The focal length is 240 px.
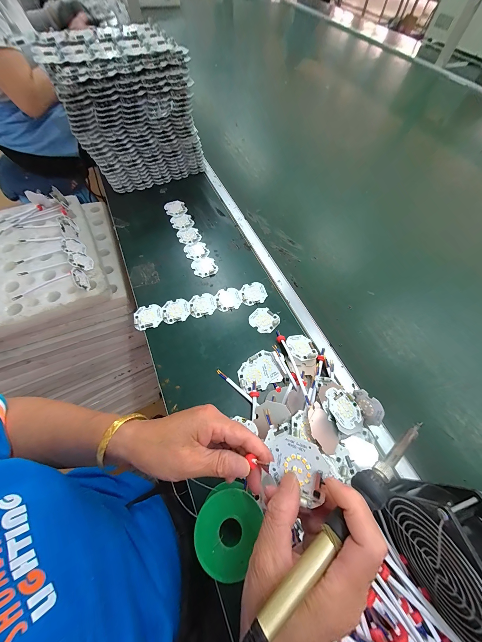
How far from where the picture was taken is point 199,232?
1.697 ft

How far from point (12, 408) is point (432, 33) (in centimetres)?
246.2

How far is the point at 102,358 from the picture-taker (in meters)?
0.708

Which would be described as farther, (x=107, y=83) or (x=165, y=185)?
(x=165, y=185)

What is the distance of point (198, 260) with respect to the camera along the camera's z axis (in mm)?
476

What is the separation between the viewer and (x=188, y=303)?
42.7 centimetres

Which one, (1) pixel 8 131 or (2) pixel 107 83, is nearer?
(2) pixel 107 83

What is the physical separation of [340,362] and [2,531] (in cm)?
40.1

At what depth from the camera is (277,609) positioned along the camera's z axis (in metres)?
0.139

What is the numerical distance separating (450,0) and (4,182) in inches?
95.86

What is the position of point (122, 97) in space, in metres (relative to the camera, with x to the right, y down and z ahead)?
(-0.217, -0.410, 0.436)

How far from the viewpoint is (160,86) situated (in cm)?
44.8

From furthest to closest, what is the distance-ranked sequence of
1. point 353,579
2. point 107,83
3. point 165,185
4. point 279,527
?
1. point 165,185
2. point 107,83
3. point 279,527
4. point 353,579

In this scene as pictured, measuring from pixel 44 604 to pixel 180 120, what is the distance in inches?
27.66

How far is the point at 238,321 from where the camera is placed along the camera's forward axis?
415 mm

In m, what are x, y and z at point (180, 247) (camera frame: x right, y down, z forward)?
(-0.126, -0.152, 0.492)

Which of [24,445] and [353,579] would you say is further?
[24,445]

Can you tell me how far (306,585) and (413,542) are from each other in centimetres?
18.6

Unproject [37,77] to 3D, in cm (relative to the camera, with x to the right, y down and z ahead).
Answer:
(-60.7, -72.8, 70.9)

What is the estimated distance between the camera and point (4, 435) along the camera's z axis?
0.804 ft

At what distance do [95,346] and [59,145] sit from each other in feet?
2.822

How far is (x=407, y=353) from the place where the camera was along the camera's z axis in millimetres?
2241

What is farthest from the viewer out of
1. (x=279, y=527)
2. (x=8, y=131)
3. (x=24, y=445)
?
(x=8, y=131)
